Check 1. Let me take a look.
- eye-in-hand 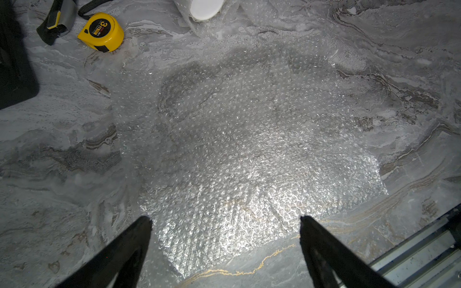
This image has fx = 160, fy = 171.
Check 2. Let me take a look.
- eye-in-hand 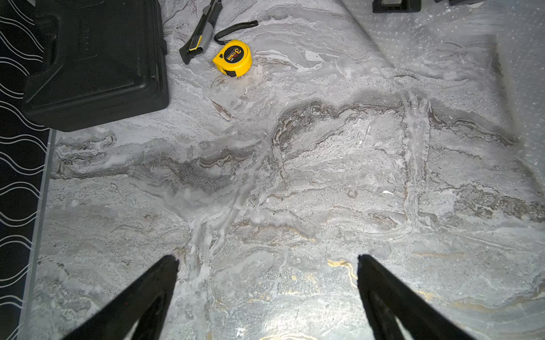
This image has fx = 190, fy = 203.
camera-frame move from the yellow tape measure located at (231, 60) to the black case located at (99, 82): 189 millimetres left, 50 millimetres down and 42 millimetres back
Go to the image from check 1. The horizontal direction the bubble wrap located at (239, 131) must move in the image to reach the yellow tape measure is left.
